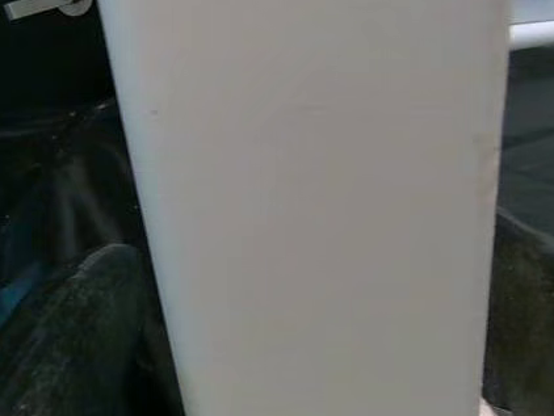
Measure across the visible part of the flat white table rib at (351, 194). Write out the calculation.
Real size: about 4.1 cm
Edges: (138, 194), (496, 194)
Apparent size = 496 - 138 = 358 px
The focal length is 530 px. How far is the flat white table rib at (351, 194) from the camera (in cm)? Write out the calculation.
Depth = focal length * real size / apparent size = 530 * 4.1 / 358 = 6.1 cm
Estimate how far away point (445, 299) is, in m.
0.063
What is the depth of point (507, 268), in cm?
7.9
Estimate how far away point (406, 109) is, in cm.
5.8
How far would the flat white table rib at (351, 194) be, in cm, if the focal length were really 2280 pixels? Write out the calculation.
Depth = focal length * real size / apparent size = 2280 * 4.1 / 358 = 26.1 cm
